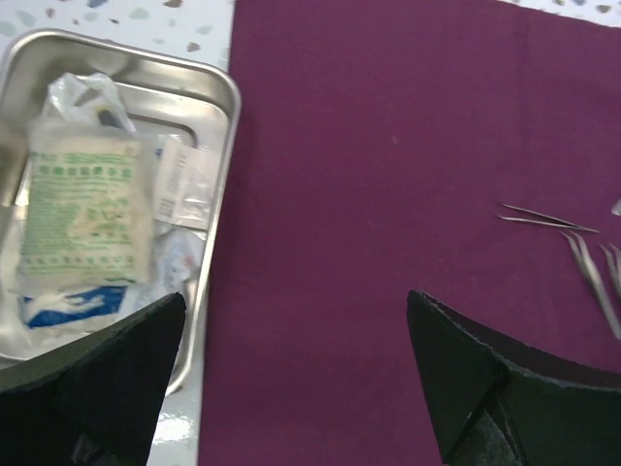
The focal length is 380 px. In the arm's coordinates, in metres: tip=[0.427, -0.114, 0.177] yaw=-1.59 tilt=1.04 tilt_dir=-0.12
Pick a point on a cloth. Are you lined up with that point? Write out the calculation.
Cloth: pixel (400, 116)
Spot straight below the gripper: (267, 303)
Error right in the image ≈ 0.117 m
Error up in the image ≈ 0.171 m
Image right, in the arm's axes = (cos(yaw), sin(yaw)) = (cos(-1.59), sin(-1.59)) = (-0.019, -1.000)
Image up, in the arm's axes = (-sin(yaw), cos(yaw)) = (1.000, -0.019)
Move = error right × image right + error up × image up = 0.117 × (-0.019, -1.000) + 0.171 × (1.000, -0.019) = (0.169, -0.120) m
Target = tip + move = (0.427, -0.114) + (0.169, -0.120) = (0.596, -0.234) m
Length of the move = √(0.169² + (-0.120)²) = 0.207 m
Lined up (within 0.02 m)? 0.207 ≥ 0.02, so no
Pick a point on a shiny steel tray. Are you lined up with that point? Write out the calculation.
Shiny steel tray: pixel (173, 96)
Spot straight below the gripper: (267, 303)
Error right in the image ≈ -0.084 m
Error up in the image ≈ 0.168 m
Image right, in the arm's axes = (cos(yaw), sin(yaw)) = (cos(-1.59), sin(-1.59)) = (-0.019, -1.000)
Image up, in the arm's axes = (-sin(yaw), cos(yaw)) = (1.000, -0.019)
Move = error right × image right + error up × image up = -0.084 × (-0.019, -1.000) + 0.168 × (1.000, -0.019) = (0.170, 0.081) m
Target = tip + move = (0.427, -0.114) + (0.170, 0.081) = (0.597, -0.033) m
Length of the move = √(0.170² + 0.081²) = 0.188 m
Lined up (within 0.02 m)? 0.188 ≥ 0.02, so no
